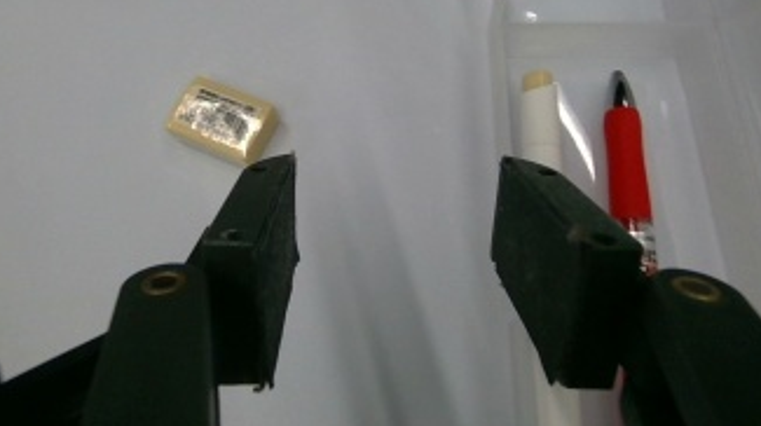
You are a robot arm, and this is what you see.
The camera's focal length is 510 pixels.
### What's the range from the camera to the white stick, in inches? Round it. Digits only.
6

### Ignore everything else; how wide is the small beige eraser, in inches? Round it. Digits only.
1

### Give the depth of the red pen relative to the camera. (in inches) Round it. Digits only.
6

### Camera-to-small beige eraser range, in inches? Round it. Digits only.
7

